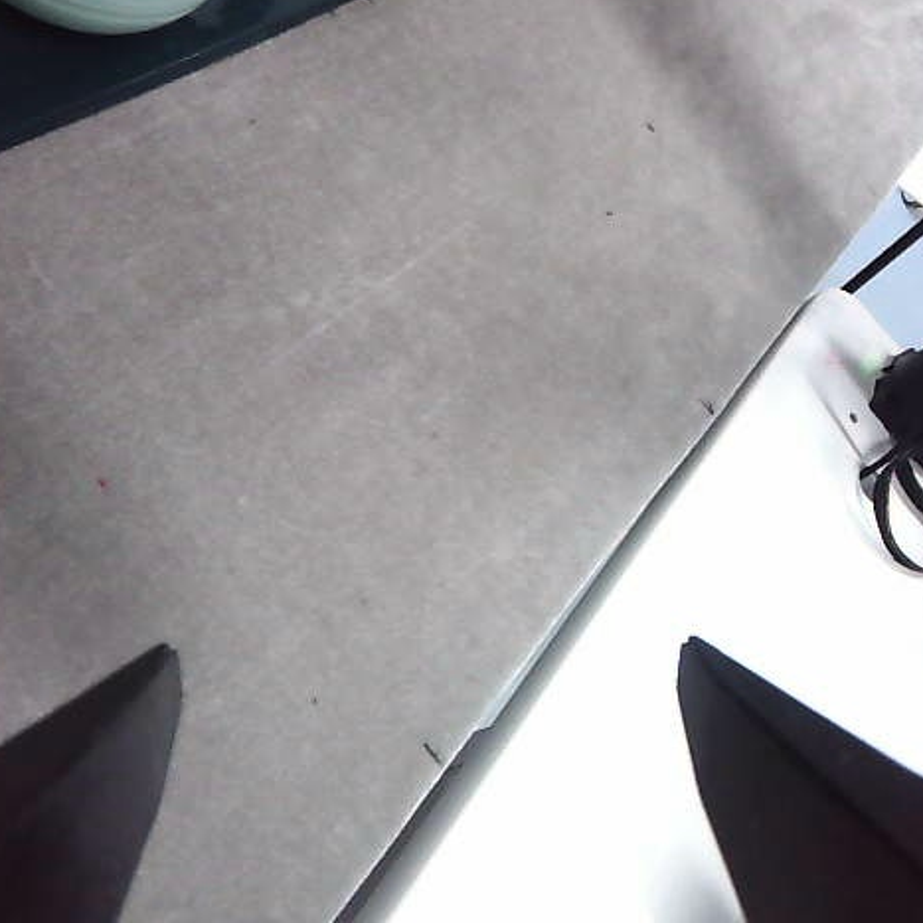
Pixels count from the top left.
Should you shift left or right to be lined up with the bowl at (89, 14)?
Left
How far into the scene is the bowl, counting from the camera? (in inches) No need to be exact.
12 inches
